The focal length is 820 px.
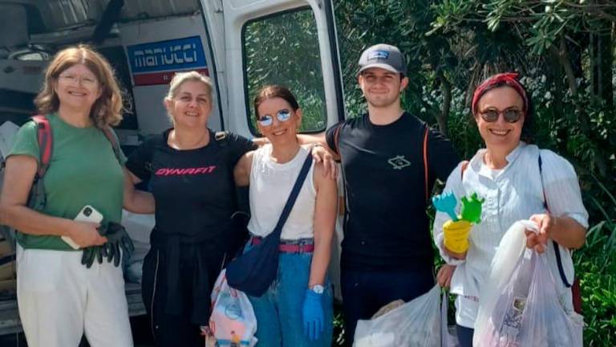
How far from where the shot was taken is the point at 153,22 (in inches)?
242

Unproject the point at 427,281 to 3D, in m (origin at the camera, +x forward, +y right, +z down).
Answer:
(3.63, 0.53, 0.48)

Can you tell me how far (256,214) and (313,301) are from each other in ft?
1.56

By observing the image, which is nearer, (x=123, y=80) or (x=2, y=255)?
(x=2, y=255)

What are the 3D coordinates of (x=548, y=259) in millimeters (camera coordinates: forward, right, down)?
(2973, 871, 310)

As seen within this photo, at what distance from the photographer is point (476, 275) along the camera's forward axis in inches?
122

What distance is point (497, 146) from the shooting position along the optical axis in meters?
3.04

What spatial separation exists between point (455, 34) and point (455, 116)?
1.89 m

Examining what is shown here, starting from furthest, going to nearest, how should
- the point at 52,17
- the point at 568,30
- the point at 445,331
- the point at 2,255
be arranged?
the point at 52,17 > the point at 568,30 > the point at 2,255 > the point at 445,331

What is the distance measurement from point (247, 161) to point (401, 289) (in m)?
0.91

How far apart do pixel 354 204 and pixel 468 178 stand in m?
0.64

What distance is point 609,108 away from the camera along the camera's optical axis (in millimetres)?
5875

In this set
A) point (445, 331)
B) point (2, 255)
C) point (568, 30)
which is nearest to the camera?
point (445, 331)

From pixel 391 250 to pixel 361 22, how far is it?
3225 millimetres

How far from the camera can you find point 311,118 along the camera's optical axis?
449 centimetres

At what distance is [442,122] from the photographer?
22.2ft

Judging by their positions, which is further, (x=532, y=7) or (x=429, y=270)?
(x=532, y=7)

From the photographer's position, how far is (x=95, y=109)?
360 cm

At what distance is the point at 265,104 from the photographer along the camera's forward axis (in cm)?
362

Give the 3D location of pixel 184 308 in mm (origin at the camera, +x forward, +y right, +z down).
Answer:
(3738, -565, 616)

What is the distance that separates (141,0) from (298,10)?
2170 mm

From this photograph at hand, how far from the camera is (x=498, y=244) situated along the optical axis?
3.01 meters
